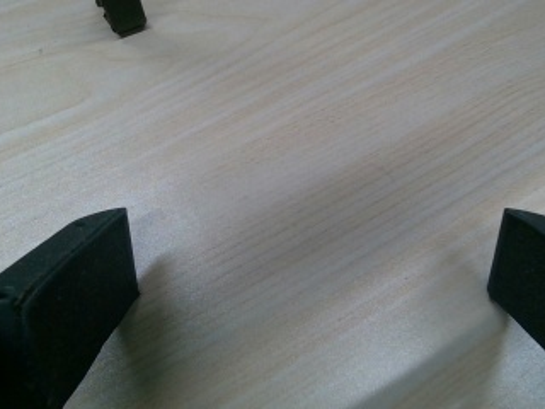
The distance between the lens and pixel (469, 251) is 104 mm.
Out of pixel (208, 138) and pixel (96, 38), closest to the camera is pixel (208, 138).
The additional distance from the camera to pixel (416, 80), beyond pixel (344, 229), is 24 mm.
Depth comparison of pixel (338, 258) and pixel (186, 24): the farther is pixel (186, 24).
Measured in 3D, the distance from pixel (208, 138) to pixel (469, 251) is 86 mm.
